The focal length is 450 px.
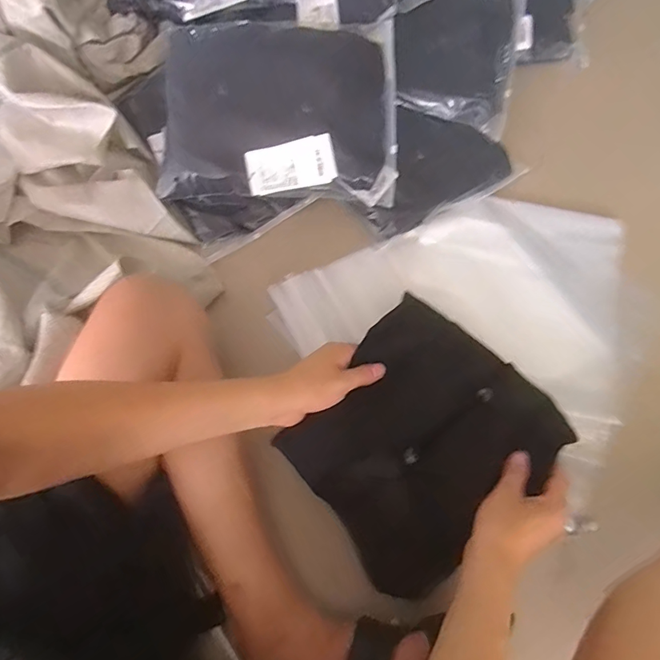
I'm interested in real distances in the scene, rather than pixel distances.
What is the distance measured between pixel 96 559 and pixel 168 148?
54.8cm

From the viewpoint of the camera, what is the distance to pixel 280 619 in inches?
19.82

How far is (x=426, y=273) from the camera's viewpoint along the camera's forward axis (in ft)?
2.31

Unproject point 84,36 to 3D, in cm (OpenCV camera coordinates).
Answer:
(-39.1, -46.7, 70.9)

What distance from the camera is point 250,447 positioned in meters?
0.51

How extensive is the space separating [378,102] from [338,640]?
721 mm

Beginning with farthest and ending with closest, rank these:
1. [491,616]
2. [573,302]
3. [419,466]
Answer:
[573,302]
[419,466]
[491,616]

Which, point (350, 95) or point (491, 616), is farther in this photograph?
point (350, 95)

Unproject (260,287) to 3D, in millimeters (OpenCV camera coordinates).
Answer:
(-106, -66, 692)

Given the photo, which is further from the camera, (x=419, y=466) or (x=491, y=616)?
(x=419, y=466)

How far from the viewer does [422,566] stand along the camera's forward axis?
50.7cm

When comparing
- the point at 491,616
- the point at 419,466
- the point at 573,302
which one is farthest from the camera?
the point at 573,302

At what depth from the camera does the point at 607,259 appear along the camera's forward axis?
69.9 centimetres

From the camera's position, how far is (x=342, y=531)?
0.52 meters

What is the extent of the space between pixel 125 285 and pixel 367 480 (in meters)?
0.36

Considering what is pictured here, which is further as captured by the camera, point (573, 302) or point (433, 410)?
point (573, 302)

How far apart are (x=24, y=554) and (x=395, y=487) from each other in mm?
382

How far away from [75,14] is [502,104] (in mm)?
720

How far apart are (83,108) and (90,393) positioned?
0.50 metres

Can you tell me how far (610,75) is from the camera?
0.84 m

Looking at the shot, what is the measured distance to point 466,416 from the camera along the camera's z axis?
0.55 m

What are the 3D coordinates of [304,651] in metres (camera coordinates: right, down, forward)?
(-0.028, 0.353, 0.500)

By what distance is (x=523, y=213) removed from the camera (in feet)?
2.40
